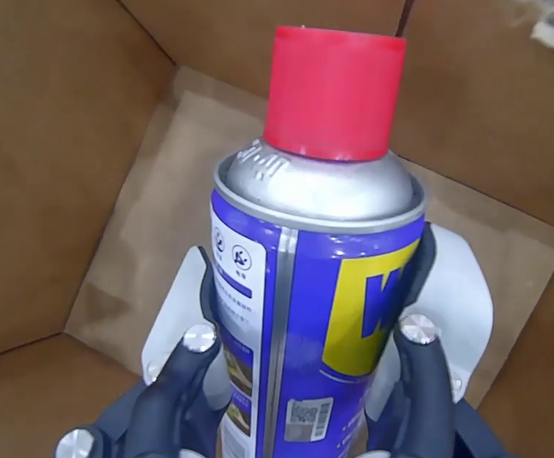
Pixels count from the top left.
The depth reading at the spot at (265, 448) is 11.3 centimeters.
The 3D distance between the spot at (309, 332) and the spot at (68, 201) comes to 19.1 centimeters.
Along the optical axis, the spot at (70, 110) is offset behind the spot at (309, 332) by 9.9 centimeters.
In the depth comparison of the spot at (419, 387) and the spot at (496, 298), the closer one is the spot at (419, 387).
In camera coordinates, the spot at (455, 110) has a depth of 14.3 centimeters.
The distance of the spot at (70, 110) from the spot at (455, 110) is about 19.4 centimeters.
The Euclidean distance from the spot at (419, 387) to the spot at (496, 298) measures 19.2 centimeters.
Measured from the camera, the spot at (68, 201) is 21.7 centimeters away.
